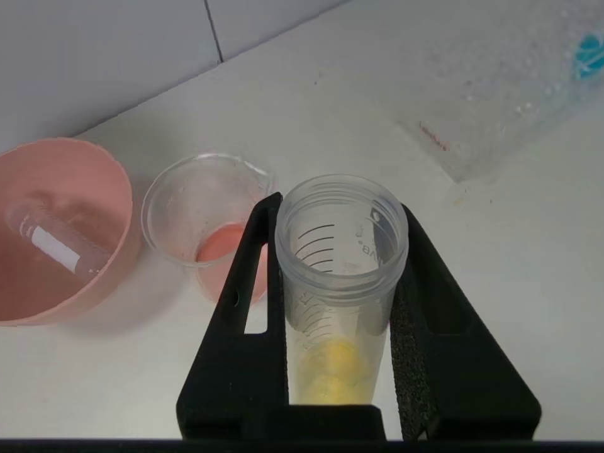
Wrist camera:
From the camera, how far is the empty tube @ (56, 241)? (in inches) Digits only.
12.1
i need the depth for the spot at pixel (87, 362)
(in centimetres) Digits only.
32.6
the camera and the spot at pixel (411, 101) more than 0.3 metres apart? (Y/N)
Y
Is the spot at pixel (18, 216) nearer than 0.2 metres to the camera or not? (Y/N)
N
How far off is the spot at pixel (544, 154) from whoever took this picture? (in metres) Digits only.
0.383
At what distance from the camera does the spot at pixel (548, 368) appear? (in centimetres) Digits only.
30.3
